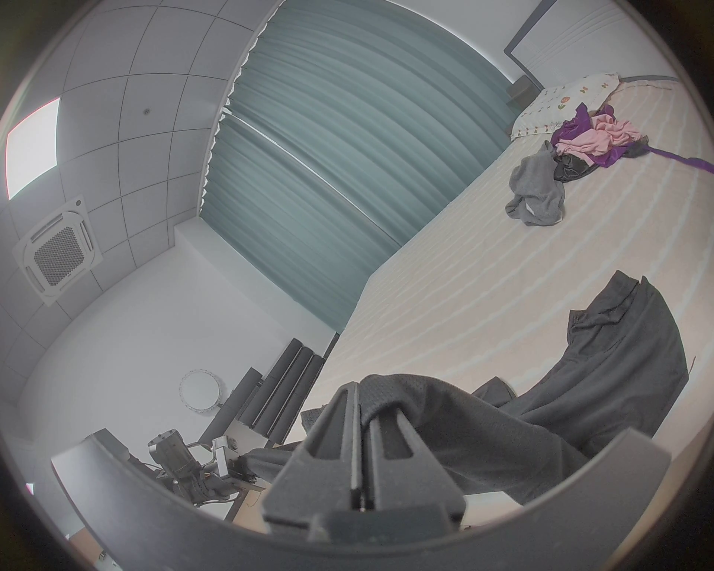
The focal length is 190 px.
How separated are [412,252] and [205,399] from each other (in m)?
2.616

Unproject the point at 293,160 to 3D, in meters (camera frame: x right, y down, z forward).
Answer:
(-0.613, -1.220, 1.614)

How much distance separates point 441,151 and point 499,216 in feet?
3.573

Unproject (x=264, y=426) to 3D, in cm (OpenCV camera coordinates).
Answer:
(-97.6, 149.1, 164.0)

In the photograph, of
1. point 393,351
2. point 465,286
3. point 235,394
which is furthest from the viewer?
point 235,394

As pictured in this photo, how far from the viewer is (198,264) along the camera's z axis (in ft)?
7.371

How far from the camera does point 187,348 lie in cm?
181.9

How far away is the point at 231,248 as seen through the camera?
251.7 cm

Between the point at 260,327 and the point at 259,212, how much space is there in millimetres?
1531

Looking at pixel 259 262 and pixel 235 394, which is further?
pixel 259 262

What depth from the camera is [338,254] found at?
6.787 ft

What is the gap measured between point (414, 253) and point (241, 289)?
2.258 metres

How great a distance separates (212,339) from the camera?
206.6 centimetres

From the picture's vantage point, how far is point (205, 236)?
2332 millimetres

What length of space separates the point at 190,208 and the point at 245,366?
2.392 meters

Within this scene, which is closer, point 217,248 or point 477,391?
point 477,391

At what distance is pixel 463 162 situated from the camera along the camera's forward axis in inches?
48.51

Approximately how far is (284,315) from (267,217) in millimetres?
1295

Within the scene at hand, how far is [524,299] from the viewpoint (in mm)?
294

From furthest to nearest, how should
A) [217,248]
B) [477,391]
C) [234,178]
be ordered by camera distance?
1. [217,248]
2. [234,178]
3. [477,391]

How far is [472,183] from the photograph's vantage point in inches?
40.55

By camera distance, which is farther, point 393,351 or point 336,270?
point 336,270

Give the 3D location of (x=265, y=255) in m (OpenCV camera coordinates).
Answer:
(-1.206, -0.404, 2.404)
